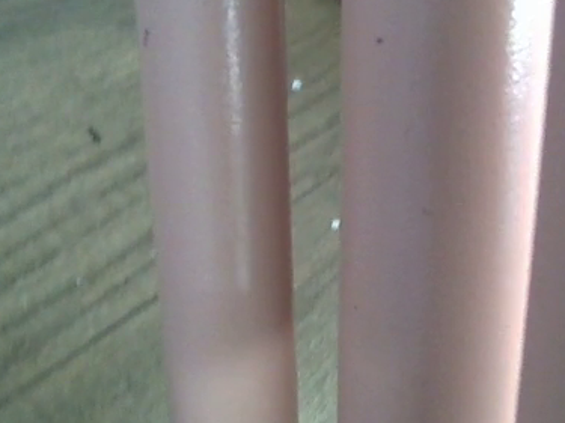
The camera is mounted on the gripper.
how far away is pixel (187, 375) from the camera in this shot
around 6.5 centimeters
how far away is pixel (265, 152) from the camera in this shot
around 6.1 centimeters
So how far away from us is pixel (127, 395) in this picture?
around 20.8 centimeters
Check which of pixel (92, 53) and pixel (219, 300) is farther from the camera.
pixel (92, 53)
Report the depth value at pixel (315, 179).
around 27.7 centimeters
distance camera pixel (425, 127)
around 4.8 centimeters
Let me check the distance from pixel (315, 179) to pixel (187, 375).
around 21.6 centimeters
